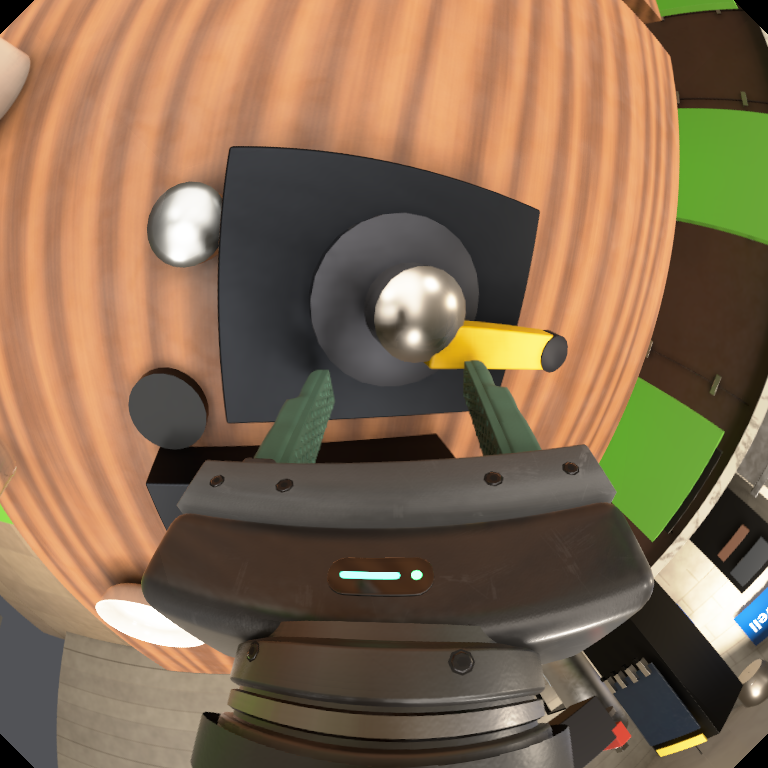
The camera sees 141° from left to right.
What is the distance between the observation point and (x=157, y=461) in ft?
0.681

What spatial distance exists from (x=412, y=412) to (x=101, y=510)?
1.168ft

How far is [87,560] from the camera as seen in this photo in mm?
244

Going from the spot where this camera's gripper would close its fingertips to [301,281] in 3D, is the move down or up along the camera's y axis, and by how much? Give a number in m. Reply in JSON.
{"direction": "up", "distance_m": 0.053}

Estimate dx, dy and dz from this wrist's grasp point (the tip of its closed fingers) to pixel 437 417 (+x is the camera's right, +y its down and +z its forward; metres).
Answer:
(0.046, 0.035, 0.144)

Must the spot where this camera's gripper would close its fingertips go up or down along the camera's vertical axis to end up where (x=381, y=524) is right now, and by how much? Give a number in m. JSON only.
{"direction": "down", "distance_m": 0.031}

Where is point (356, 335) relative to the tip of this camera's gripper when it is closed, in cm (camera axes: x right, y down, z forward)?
(-2.1, -2.4, -0.1)

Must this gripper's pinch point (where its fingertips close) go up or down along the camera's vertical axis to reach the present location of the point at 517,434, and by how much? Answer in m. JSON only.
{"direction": "down", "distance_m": 0.018}

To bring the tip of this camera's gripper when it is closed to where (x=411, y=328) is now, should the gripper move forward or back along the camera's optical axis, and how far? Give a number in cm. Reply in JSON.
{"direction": "back", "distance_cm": 2.4}

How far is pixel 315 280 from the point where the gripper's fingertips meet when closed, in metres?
0.067

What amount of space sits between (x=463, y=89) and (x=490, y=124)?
1.53 inches

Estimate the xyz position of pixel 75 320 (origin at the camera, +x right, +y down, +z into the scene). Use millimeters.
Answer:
(-241, -50, 156)

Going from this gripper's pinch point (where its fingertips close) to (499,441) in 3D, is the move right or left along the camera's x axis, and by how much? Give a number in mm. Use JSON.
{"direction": "right", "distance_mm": 32}

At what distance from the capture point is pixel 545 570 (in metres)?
0.044

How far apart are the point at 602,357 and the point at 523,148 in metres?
0.297

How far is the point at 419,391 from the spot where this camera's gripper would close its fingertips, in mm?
51

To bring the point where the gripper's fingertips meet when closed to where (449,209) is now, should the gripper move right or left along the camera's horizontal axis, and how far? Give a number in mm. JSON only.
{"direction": "right", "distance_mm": 31}

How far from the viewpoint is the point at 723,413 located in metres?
0.864

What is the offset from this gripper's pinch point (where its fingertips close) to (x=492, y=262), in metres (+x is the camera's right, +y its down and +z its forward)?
(0.064, -0.078, 0.021)

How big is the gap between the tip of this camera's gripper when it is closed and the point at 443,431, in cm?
17.2
